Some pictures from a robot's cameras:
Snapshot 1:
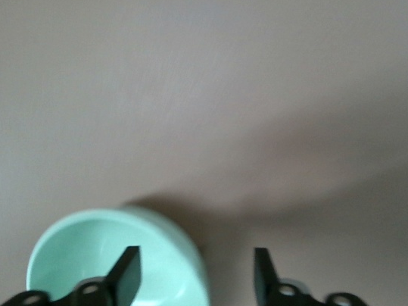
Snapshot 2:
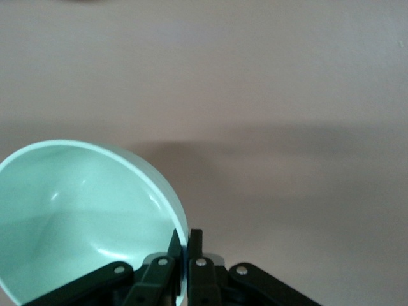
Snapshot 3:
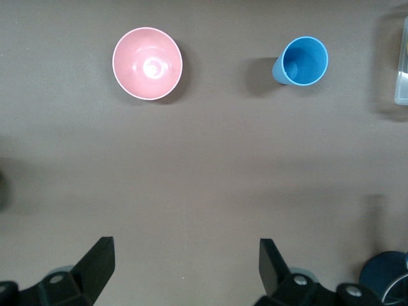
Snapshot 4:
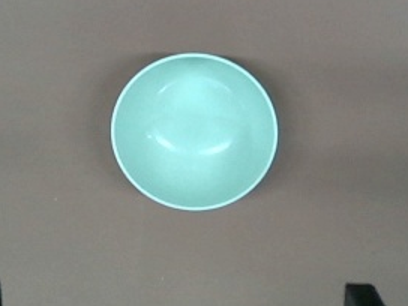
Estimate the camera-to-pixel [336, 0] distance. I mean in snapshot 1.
18.9 centimeters.
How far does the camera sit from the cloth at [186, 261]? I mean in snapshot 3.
59.7 centimeters.
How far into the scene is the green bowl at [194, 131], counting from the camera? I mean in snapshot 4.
51.2 centimeters.
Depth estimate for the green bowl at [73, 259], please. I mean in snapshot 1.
23.7 centimeters.
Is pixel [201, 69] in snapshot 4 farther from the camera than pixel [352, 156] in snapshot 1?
Yes.
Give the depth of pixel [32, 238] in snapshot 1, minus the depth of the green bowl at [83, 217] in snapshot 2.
8.7 centimeters.
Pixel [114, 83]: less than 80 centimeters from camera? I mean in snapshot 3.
Yes.
